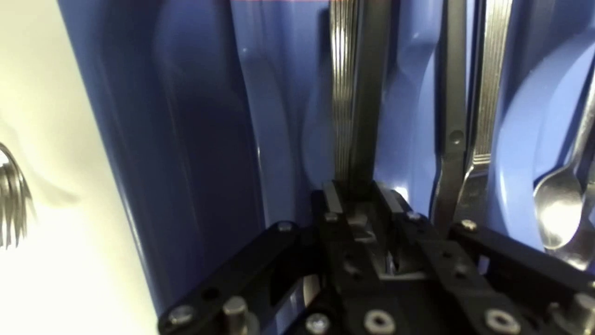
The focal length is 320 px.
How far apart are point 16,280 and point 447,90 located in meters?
0.316

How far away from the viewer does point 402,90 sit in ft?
0.534

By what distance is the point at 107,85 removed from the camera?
0.465 ft

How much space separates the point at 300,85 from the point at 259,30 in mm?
48

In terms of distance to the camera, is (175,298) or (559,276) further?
(175,298)

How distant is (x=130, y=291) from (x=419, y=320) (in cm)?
22.3

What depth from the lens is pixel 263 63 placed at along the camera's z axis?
13.9 centimetres

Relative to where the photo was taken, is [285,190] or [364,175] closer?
[364,175]

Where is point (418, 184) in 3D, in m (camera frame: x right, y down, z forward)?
(0.076, 0.011, 0.193)

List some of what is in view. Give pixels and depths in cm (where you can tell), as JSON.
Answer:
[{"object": "spoon", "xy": [560, 205], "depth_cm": 18.7}, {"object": "blue rack", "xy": [274, 139], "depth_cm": 17.9}, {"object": "black handle", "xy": [453, 93], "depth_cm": 16.8}, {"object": "fork", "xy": [13, 200]}, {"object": "white table", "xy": [41, 116], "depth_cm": 18.6}, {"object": "silver handle", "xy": [492, 93], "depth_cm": 16.8}]

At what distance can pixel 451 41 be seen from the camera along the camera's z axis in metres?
0.160

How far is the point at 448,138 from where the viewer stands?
6.99 inches

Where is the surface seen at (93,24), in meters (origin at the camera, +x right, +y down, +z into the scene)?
(-0.080, -0.058, 0.128)

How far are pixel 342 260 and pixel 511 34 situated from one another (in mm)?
147

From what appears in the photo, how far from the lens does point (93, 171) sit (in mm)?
199

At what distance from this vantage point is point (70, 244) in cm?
22.0

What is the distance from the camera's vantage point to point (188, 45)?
16.9 cm

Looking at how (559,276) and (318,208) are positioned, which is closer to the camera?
(559,276)
